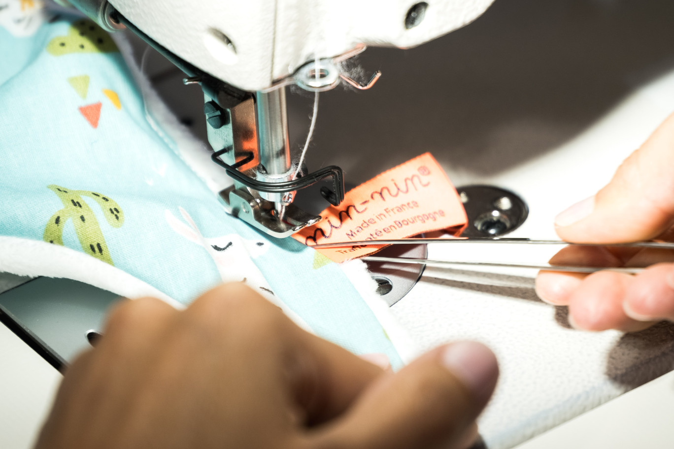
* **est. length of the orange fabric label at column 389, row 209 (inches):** 1.8
